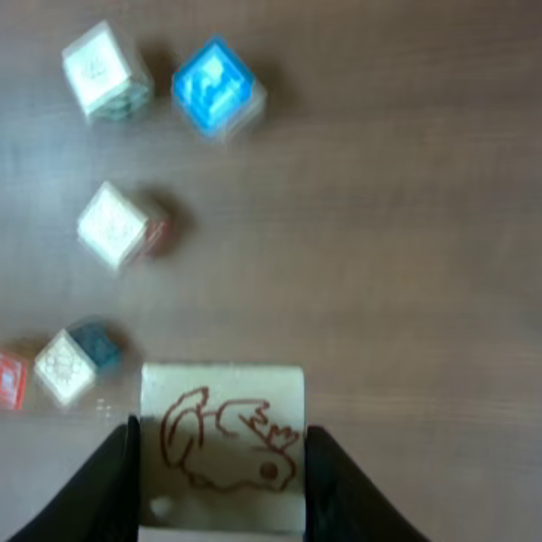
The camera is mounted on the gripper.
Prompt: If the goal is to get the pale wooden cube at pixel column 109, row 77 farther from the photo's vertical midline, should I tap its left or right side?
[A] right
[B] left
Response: A

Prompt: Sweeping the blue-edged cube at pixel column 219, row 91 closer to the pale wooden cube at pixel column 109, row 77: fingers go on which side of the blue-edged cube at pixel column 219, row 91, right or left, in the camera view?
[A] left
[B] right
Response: B

